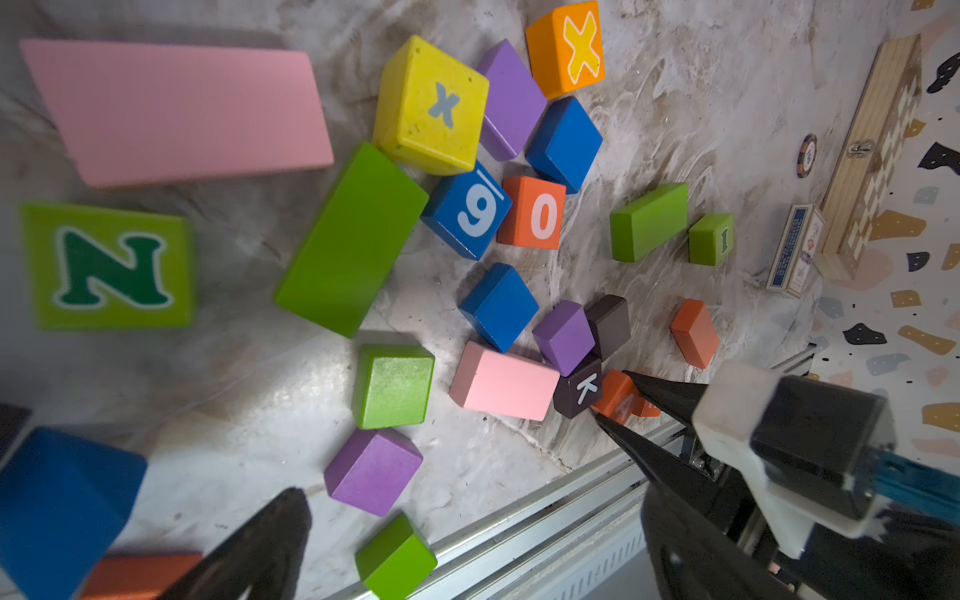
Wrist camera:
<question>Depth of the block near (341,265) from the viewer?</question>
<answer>119 mm</answer>
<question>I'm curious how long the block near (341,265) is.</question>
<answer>59 mm</answer>
